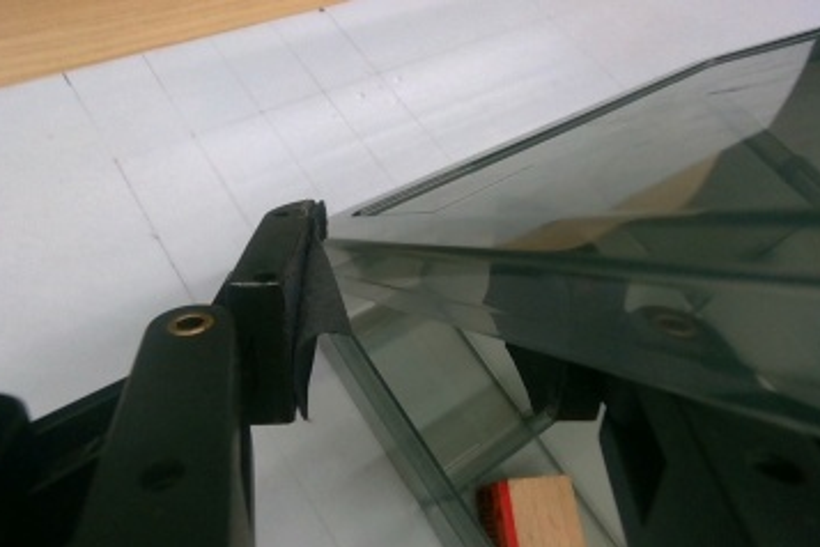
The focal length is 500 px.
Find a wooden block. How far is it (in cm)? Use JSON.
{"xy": [529, 506], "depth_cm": 14.1}
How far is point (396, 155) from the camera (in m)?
0.215
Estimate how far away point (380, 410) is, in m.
0.160
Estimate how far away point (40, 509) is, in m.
0.062
